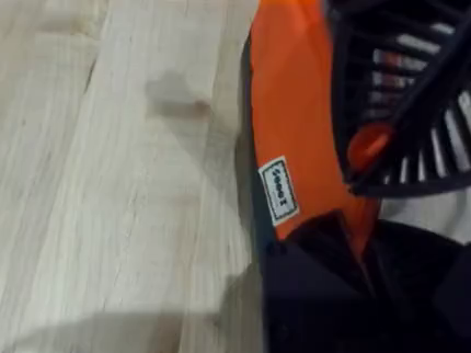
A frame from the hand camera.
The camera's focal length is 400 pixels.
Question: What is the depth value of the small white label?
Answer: 20.8 centimetres

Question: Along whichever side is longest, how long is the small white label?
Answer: 3.2 centimetres

